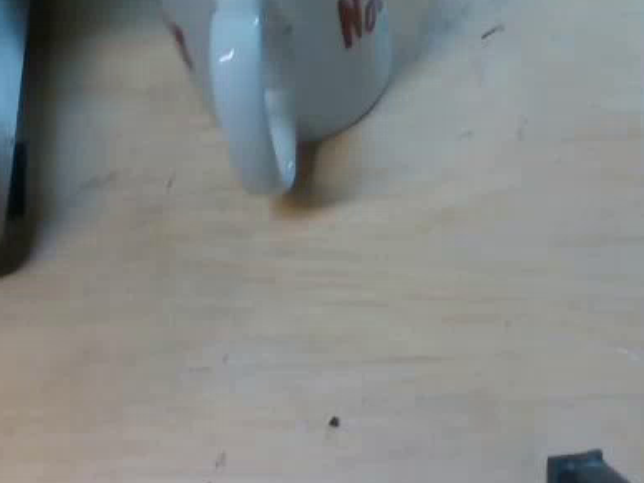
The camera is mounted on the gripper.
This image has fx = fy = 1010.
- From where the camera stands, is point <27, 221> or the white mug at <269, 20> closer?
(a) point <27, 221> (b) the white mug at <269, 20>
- (b)
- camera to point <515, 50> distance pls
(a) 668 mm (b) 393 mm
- (b)
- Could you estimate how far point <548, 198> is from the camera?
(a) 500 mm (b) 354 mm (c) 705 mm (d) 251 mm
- (b)
